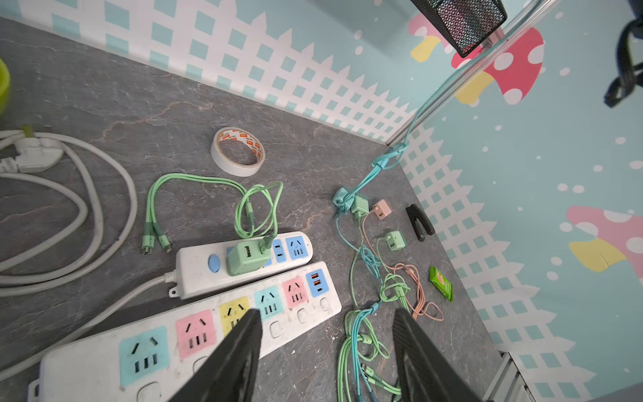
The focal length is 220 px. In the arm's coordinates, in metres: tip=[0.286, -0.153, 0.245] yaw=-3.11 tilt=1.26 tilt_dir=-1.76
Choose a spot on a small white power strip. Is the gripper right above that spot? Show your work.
Small white power strip: pixel (204, 277)
Spot straight below the gripper: (201, 373)
Gap right in the picture ≈ -0.030 m
Gap up in the picture ≈ 0.081 m
Picture right, in the arm's axes = (cos(yaw), sin(yaw)) = (cos(-3.11), sin(-3.11)) = (-1.000, -0.032)
Picture up, in the arm's axes = (-sin(yaw), cos(yaw)) = (0.032, -1.000)
Move = gap right × picture right + gap up × picture up = -0.030 × (-1.000, -0.032) + 0.081 × (0.032, -1.000) = (0.033, -0.080) m
New position = tip + move = (0.286, -0.153) + (0.033, -0.080) = (0.319, -0.233) m
Distance to move = √(0.033² + (-0.080)²) = 0.087 m
Lined up (within 0.02 m)? 0.087 ≥ 0.02, so no
